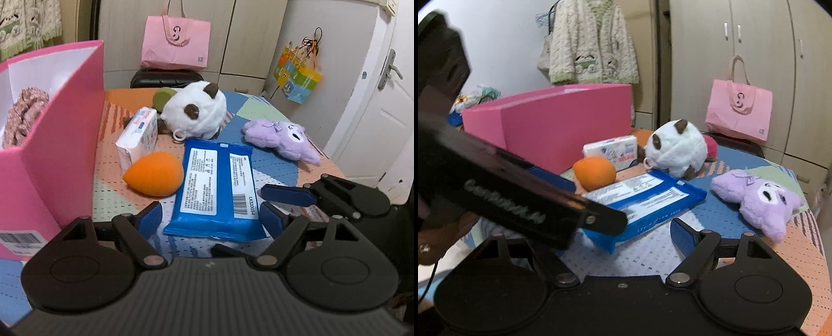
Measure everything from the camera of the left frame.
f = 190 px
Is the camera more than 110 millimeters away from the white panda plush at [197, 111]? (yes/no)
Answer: yes
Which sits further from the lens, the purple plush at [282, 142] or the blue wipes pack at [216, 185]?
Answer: the purple plush
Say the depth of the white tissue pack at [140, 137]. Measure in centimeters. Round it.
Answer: approximately 17 centimeters
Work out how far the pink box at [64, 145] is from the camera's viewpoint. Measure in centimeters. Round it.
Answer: approximately 9 centimeters
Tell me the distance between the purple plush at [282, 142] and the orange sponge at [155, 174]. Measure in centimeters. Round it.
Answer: approximately 17 centimeters
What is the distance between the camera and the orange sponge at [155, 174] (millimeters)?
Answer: approximately 154 millimeters
